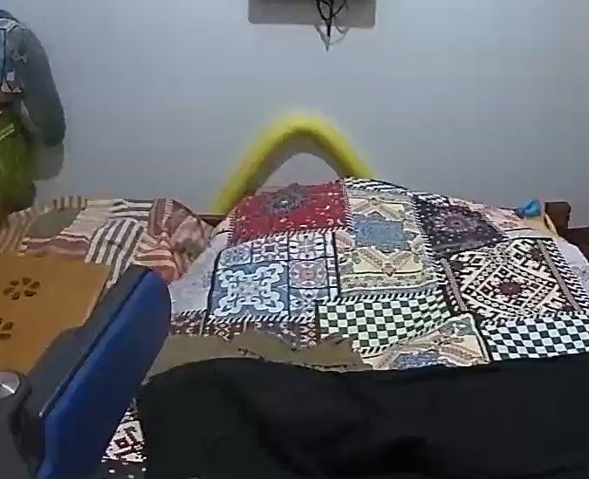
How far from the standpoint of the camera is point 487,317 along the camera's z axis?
0.775 m

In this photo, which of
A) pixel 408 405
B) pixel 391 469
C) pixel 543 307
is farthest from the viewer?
pixel 543 307

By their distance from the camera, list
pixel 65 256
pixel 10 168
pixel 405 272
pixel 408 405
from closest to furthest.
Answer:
1. pixel 408 405
2. pixel 405 272
3. pixel 65 256
4. pixel 10 168

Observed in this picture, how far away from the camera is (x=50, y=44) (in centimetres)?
166.6

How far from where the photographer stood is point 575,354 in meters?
0.669

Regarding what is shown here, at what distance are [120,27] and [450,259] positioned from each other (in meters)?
1.345

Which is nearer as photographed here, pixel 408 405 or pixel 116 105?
pixel 408 405

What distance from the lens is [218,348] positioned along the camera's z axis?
751mm

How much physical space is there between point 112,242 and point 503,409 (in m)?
0.905

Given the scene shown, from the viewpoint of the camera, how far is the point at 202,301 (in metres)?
0.919

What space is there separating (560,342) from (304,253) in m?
0.466

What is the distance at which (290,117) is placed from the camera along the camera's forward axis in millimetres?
1782

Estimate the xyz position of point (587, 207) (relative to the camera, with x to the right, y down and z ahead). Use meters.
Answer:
(1.180, -0.093, 1.949)

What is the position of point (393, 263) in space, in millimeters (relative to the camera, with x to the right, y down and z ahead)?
(174, 43, 939)

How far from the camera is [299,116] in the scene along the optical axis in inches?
70.11

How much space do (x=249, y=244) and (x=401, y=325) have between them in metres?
0.339

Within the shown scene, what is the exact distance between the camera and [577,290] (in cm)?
80.5

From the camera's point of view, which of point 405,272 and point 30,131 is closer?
point 405,272

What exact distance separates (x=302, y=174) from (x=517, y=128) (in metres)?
0.799

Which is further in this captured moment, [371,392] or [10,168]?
[10,168]

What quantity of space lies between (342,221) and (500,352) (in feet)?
1.419

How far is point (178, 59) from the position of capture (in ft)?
5.559

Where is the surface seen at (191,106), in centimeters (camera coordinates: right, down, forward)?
(-35.9, -43.9, 176.8)
